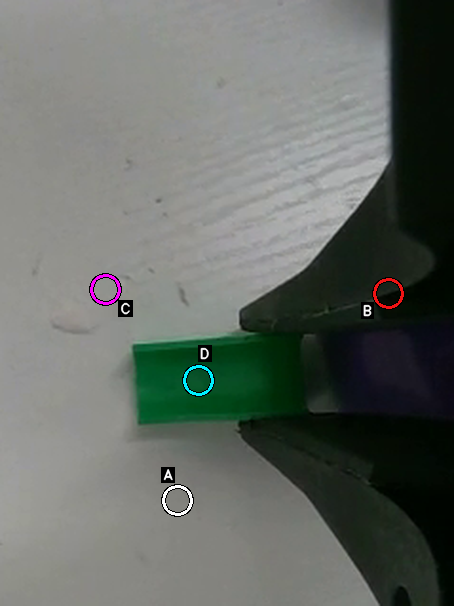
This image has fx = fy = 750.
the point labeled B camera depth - 0.079m.
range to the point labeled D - 0.142m.
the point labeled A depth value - 0.150m.
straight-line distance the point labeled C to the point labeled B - 0.087m.
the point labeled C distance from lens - 0.156m.
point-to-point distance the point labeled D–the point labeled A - 0.027m.
